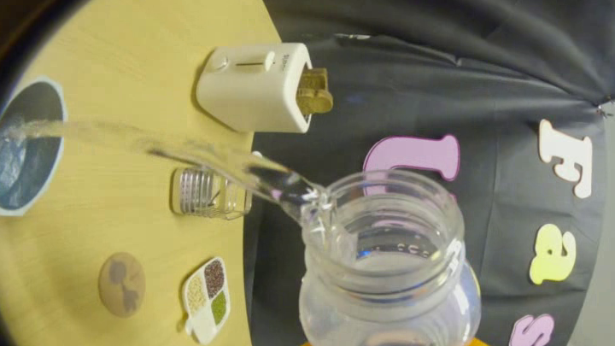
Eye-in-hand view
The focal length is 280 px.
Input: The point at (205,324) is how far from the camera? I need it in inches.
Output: around 16.5in
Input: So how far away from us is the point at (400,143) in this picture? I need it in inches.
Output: around 33.3in
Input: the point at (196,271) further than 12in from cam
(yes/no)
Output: yes
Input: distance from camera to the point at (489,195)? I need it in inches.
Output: around 30.1in
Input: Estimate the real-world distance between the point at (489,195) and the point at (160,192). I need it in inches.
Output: around 35.2in
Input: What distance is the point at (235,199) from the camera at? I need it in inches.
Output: around 16.5in
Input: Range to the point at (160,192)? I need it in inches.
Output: around 14.5in
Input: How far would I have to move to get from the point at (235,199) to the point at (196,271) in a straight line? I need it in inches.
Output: around 6.3in
